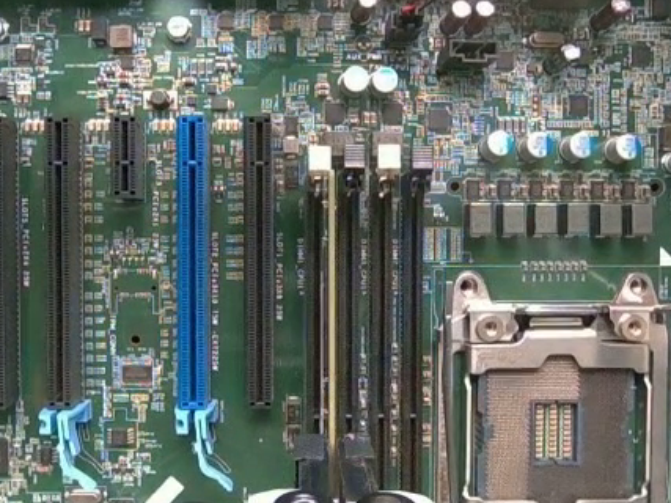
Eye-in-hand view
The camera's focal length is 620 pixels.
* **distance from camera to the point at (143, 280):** 194 mm.
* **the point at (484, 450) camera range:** 202 mm.
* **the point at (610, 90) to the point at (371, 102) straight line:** 79 mm.
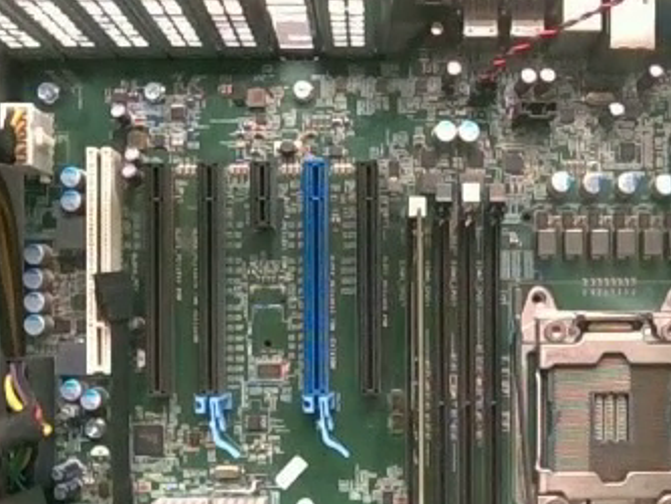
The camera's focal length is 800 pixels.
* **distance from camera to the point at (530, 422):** 304 mm.
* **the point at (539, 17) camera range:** 305 mm.
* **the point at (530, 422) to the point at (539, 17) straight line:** 156 mm.
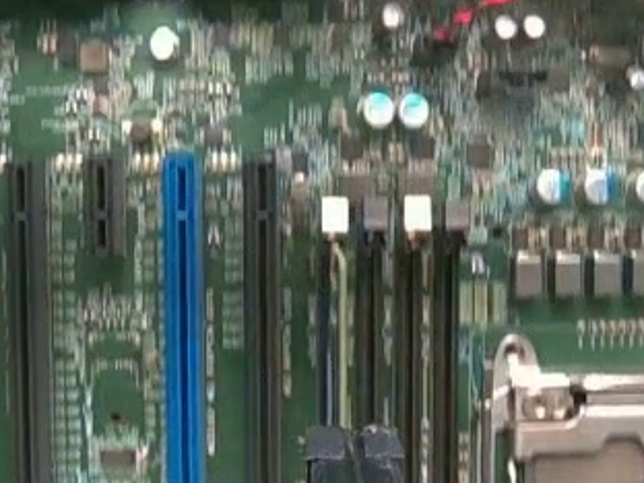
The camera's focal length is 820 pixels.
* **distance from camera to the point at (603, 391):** 221 mm.
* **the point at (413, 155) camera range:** 216 mm.
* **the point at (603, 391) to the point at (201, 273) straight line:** 111 mm.
